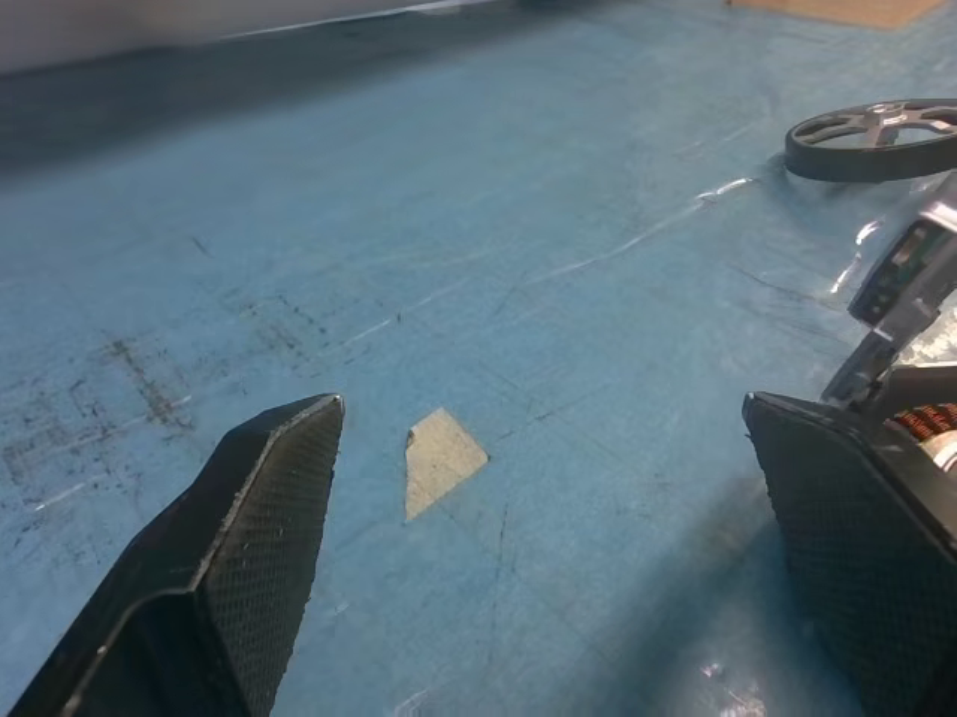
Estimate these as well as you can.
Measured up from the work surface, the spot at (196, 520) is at 7.0 centimetres.
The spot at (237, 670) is 6.0 centimetres above the work surface.
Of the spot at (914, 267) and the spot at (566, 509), the spot at (914, 267) is higher.
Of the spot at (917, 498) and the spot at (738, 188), the spot at (738, 188) is lower.
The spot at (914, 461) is 7.3 centimetres above the work surface.
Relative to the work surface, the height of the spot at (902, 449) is 7.3 centimetres.
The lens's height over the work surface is 12.8 centimetres.
